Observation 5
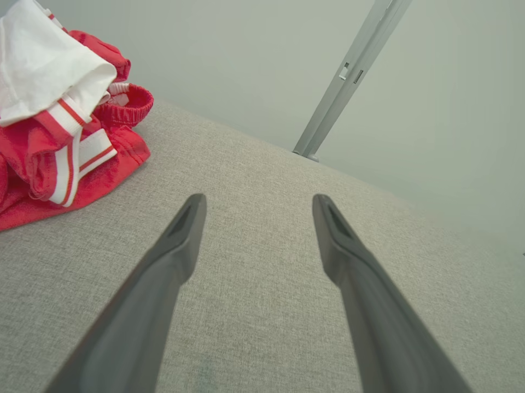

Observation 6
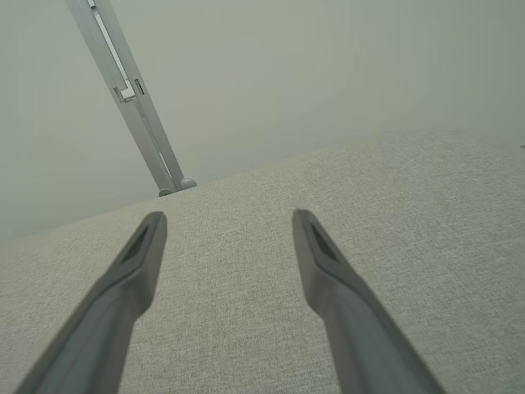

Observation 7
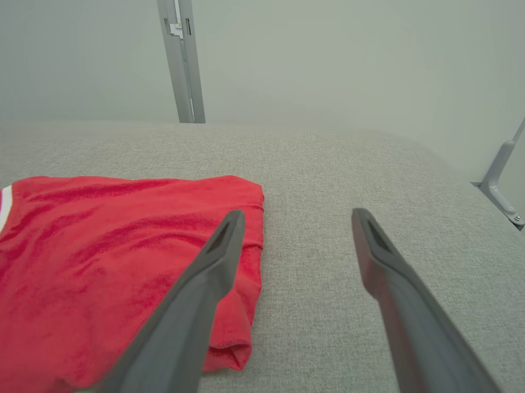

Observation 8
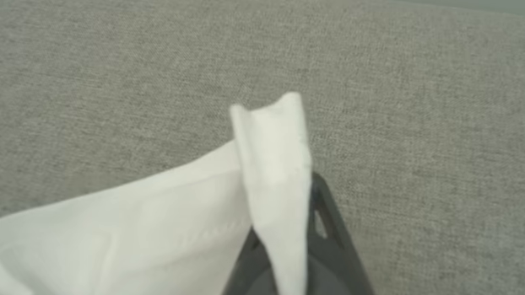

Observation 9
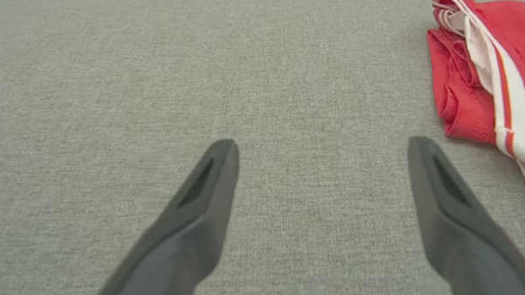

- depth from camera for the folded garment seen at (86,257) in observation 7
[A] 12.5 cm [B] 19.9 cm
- B
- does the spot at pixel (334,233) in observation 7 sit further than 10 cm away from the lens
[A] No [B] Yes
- B
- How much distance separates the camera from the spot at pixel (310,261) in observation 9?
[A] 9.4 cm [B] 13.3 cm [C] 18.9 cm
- C
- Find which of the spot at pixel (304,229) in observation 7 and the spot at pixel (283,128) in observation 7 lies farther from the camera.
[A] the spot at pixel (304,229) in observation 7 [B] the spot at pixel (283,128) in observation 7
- B
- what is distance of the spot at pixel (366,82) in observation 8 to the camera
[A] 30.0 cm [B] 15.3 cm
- B
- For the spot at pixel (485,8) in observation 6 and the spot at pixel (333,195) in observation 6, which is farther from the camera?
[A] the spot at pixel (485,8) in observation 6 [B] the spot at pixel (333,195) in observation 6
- A
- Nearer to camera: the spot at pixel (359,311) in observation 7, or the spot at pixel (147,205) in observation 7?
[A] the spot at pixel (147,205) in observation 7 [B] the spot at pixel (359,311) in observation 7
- B
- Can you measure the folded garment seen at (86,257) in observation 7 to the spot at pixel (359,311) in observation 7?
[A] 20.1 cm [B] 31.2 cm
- A
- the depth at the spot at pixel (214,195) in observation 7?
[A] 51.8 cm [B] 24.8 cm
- B
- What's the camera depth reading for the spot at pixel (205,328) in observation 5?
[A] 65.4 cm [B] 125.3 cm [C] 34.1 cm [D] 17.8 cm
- D
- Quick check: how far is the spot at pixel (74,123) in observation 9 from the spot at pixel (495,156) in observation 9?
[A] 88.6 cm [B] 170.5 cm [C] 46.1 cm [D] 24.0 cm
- D
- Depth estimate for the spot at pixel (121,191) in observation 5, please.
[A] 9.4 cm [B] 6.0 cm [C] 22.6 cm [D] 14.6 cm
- C
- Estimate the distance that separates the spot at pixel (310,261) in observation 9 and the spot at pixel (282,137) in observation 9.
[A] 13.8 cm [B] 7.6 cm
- B
